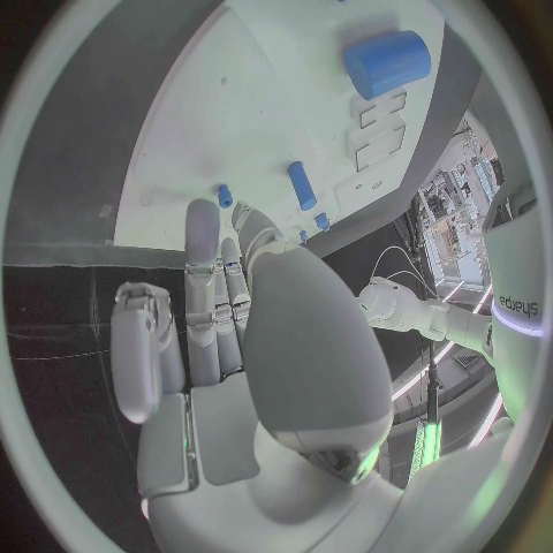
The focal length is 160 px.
[request] Estimate the distance between the camera and the point at [399, 341].
[reply] It's roughly 78.4 cm from the lens.
[request] From the camera, how far is the point at [342, 234]?
[reply] The camera is 49.2 cm from the point at [342, 234].
[request] Guess how far the point at [190, 181] is from the lens.
[reply] Roughly 12.6 cm.
[request] Estimate depth: the point at [166, 209].
[reply] I'd say 14.2 cm.
[request] What is the depth value of the point at [213, 145]?
[reply] Approximately 10.4 cm.
